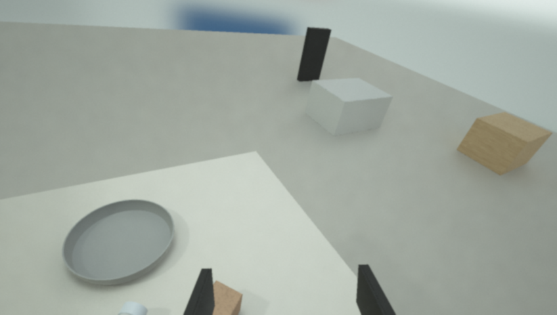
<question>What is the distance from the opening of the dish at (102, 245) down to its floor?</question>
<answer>2.0 cm</answer>
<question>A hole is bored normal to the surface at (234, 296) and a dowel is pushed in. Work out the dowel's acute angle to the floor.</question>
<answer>90 degrees</answer>
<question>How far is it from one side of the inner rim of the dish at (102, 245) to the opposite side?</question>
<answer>14.4 cm</answer>
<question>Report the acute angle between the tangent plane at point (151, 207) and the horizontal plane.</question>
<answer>76 degrees</answer>
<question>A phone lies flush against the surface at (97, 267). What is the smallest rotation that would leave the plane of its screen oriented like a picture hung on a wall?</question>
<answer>90 degrees</answer>
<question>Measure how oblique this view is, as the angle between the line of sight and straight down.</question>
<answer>55 degrees</answer>
